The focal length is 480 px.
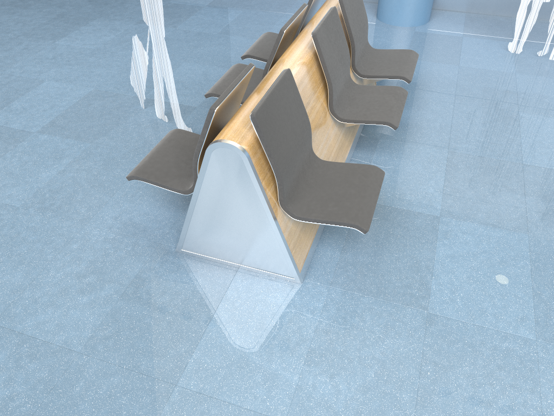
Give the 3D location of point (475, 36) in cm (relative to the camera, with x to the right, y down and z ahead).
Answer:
(206, -178, 499)

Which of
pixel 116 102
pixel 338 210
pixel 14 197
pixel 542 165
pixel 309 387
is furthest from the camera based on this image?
pixel 116 102

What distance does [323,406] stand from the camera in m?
1.99

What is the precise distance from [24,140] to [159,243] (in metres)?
1.60

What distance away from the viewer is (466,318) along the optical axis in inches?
91.3

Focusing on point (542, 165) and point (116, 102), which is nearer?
point (542, 165)

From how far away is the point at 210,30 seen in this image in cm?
515

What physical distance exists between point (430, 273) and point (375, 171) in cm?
61

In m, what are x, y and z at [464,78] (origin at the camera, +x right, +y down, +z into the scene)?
(1.66, -1.14, 4.26)

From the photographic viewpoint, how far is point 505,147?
3.43m

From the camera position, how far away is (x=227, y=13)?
5530 mm

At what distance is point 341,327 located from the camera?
228 centimetres

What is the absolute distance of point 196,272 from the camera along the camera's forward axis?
8.35 feet

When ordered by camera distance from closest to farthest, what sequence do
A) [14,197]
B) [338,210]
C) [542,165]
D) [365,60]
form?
[338,210] < [14,197] < [542,165] < [365,60]

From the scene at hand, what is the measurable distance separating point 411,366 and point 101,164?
2359mm

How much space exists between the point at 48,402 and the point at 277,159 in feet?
4.64

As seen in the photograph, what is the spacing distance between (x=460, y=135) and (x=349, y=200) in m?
1.64

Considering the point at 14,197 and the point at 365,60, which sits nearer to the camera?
the point at 14,197

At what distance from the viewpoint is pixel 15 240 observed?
8.97ft

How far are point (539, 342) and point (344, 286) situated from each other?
3.03 ft

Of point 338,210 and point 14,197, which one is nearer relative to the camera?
point 338,210

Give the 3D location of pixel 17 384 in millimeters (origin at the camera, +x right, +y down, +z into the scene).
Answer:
(-1116, 760, 2065)

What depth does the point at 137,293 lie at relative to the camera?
2.44 meters
